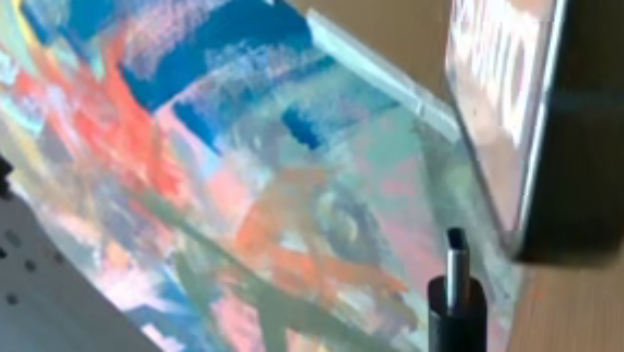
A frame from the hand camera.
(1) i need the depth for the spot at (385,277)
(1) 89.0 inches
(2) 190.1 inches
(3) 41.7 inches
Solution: 3
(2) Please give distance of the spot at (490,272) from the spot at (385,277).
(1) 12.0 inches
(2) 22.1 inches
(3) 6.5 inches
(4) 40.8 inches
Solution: 3
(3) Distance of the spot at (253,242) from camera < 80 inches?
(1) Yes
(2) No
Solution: 1
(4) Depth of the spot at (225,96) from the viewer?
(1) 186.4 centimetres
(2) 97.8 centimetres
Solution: 2
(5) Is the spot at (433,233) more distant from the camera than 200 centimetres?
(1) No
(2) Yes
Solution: 1
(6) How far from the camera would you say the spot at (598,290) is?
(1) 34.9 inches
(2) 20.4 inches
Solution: 2
